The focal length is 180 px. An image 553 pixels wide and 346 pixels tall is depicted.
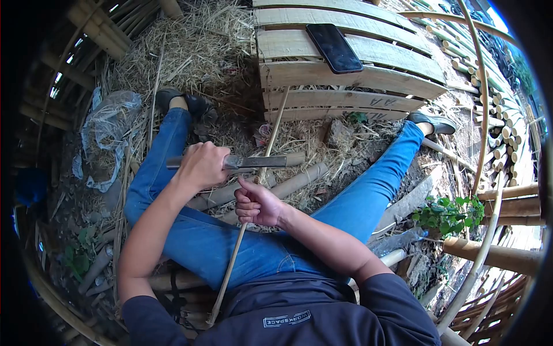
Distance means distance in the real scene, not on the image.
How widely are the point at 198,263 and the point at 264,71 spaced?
47.3cm

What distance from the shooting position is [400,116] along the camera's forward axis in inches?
24.43

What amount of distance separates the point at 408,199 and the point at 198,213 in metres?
0.78

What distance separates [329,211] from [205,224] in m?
0.32

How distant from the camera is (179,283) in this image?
487 millimetres

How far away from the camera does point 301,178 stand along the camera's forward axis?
58.0 centimetres

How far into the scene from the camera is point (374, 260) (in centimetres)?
32.2

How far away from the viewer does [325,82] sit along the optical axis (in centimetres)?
38.0

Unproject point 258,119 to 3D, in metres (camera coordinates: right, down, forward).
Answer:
(-0.085, -0.223, 0.637)

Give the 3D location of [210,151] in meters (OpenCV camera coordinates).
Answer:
(-0.132, -0.051, 0.307)

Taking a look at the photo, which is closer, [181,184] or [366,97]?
[181,184]

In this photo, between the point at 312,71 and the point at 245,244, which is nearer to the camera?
the point at 312,71

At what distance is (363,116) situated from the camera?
59.0 cm

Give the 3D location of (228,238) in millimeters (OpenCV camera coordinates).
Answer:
(-129, 148, 406)

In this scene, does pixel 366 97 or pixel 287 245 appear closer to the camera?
pixel 287 245

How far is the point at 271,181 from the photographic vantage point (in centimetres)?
58.5

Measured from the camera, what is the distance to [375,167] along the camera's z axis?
1.774ft

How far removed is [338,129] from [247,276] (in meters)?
0.55

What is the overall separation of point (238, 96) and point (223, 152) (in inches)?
17.27

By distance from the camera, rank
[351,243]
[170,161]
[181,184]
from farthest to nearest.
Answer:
[170,161] > [351,243] > [181,184]

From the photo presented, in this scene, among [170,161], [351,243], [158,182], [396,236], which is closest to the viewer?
[351,243]

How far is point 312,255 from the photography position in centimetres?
41.4

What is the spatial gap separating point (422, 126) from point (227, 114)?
0.85 metres
